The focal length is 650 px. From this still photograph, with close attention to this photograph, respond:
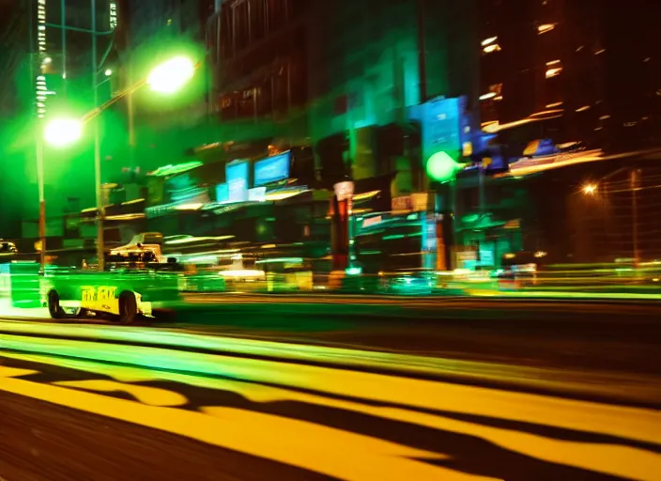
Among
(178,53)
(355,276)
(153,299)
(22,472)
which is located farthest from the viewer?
(178,53)

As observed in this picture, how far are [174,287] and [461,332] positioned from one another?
6.41m

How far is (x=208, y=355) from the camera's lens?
9711 mm

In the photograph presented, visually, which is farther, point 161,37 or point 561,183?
point 161,37

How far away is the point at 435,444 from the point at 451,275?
21.0 metres

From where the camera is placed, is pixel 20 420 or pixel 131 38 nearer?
pixel 20 420

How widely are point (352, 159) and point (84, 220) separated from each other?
58.4 feet

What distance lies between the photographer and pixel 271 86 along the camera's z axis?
36250 millimetres

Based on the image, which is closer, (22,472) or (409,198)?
(22,472)

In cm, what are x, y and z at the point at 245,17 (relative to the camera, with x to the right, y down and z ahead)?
(-489, -1284, 3728)

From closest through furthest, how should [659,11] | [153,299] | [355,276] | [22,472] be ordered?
[22,472] → [153,299] → [659,11] → [355,276]

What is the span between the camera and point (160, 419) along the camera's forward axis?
573cm

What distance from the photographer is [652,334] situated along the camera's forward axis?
496 inches

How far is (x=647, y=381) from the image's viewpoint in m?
7.59

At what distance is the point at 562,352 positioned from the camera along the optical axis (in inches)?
396

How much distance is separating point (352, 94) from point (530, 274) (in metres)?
13.1

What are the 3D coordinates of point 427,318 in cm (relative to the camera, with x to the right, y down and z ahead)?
(243, 196, 1617)

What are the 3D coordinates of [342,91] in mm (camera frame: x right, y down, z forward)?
(590, -7485, 32562)

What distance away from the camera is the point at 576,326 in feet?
45.7

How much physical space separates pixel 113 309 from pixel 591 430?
11886 millimetres

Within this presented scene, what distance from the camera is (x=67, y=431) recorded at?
537 cm

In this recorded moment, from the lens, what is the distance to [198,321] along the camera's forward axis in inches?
620

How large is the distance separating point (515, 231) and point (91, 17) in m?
29.1
